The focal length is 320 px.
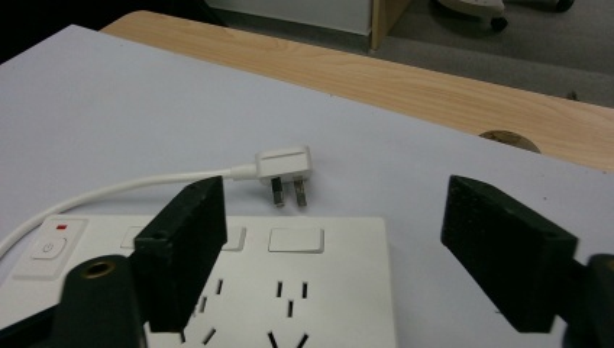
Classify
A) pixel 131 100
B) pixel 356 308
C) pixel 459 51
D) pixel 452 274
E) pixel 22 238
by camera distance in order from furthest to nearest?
1. pixel 459 51
2. pixel 131 100
3. pixel 22 238
4. pixel 452 274
5. pixel 356 308

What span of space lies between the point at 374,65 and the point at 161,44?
0.939ft

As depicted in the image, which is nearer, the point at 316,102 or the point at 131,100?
the point at 316,102

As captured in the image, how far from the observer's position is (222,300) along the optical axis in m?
0.15

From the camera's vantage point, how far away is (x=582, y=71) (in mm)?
1208

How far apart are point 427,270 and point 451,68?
1.34 m

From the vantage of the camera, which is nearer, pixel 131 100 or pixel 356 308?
pixel 356 308

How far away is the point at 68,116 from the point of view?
0.31m

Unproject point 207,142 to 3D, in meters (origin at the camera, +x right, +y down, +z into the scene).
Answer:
(-0.082, -0.026, 0.263)

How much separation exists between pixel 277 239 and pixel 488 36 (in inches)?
64.29

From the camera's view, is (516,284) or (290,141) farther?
(290,141)

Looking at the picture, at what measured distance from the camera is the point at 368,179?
8.76 inches

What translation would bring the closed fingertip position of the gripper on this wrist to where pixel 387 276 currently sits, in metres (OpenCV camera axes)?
(0.031, 0.044, 0.042)

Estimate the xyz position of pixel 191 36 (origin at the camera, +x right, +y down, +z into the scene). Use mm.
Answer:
(-155, -185, 424)

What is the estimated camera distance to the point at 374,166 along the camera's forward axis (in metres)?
0.23

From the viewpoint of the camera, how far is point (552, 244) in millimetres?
63

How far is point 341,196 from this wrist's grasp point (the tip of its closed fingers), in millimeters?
105

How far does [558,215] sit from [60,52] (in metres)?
0.54

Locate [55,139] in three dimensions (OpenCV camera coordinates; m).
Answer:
(-0.231, -0.031, 0.288)

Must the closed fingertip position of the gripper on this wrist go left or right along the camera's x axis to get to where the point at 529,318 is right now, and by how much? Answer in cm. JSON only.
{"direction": "right", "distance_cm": 4.0}

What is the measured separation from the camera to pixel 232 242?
6.77 inches

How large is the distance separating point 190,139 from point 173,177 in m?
0.07

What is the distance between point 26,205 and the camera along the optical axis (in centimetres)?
24.3

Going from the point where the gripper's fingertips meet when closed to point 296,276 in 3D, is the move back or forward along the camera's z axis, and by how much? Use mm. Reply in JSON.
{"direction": "forward", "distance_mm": 46}

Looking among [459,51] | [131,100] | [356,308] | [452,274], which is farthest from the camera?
[459,51]

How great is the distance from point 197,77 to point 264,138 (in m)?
0.12

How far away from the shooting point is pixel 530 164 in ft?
0.71
